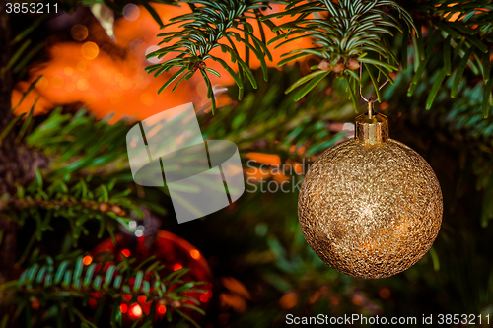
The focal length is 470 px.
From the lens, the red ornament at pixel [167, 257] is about 25.6 centimeters away.
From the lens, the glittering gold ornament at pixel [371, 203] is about 16.0 centimeters away.
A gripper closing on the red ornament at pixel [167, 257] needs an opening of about 5.0 centimeters.
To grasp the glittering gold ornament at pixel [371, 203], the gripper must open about 6.1 centimeters.
